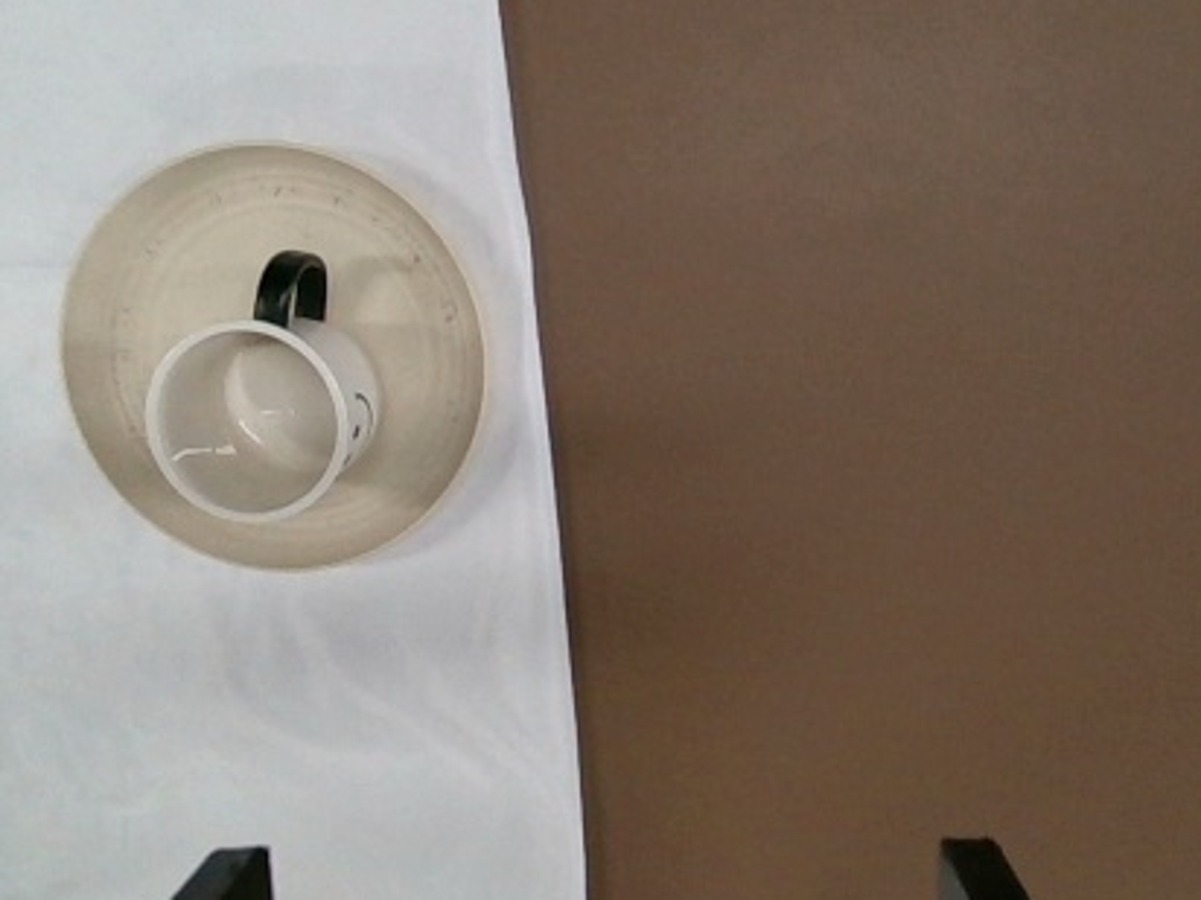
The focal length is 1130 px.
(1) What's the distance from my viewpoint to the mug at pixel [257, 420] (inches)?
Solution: Approx. 23.6 in
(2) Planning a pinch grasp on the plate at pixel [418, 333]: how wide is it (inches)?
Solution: Approx. 8.8 in
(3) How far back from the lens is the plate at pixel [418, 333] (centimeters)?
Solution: Approx. 60.1 cm
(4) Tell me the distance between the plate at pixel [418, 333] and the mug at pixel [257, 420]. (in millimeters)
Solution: Approx. 97 mm
